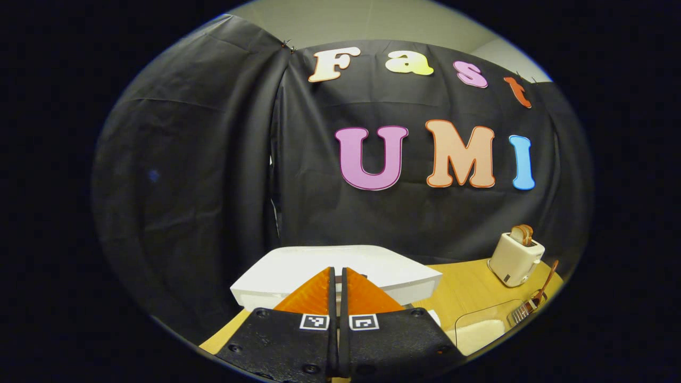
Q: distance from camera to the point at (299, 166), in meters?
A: 0.741 meters
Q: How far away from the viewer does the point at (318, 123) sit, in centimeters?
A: 71.2 centimeters
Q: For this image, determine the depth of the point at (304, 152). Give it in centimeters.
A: 73.9 centimeters
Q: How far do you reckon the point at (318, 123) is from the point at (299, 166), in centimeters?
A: 24.3 centimeters
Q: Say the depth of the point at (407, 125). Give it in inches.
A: 23.3 inches
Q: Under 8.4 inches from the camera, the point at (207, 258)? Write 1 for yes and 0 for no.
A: 0
